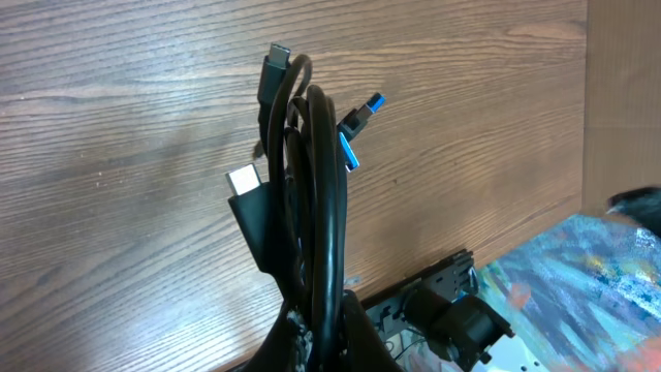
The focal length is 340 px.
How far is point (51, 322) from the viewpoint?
33.7cm

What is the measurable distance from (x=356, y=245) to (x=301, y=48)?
28.4cm

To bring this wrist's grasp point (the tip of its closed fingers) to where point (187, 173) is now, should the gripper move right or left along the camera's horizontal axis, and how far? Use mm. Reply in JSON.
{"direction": "left", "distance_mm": 160}

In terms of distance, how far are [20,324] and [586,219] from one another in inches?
41.80

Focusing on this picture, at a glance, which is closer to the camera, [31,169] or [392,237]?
[31,169]

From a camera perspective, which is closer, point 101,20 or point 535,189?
point 101,20

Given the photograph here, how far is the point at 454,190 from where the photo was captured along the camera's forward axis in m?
0.584

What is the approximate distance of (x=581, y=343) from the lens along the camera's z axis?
0.924 metres

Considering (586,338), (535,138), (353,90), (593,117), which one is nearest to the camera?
(353,90)

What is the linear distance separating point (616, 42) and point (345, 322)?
0.880 m

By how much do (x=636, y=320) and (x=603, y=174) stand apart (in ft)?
1.200

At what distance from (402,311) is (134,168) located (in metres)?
0.417

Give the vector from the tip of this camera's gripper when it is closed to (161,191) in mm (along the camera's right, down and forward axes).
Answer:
(-185, -28, 270)

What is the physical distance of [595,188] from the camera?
775 millimetres

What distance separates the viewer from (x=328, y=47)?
1.409 ft

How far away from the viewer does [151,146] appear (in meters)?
0.353

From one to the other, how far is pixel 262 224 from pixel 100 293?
345 millimetres

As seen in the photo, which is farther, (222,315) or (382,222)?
(382,222)

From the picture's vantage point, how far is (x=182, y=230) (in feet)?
1.254

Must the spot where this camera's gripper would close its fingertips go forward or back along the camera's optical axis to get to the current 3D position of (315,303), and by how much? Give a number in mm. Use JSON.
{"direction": "back", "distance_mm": 17}

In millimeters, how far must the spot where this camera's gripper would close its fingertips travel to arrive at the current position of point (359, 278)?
437

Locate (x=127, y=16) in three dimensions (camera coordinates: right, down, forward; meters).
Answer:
(-0.199, -0.167, 0.325)

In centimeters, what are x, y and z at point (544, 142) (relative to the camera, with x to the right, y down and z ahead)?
(44.2, -9.2, 69.0)

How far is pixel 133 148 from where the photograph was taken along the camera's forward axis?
34.6 cm

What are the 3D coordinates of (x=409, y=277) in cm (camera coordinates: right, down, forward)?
(13.1, 15.4, 56.7)

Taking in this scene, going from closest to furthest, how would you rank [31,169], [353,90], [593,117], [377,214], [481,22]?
[31,169] < [353,90] < [377,214] < [481,22] < [593,117]

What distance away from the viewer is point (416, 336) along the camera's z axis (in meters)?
0.513
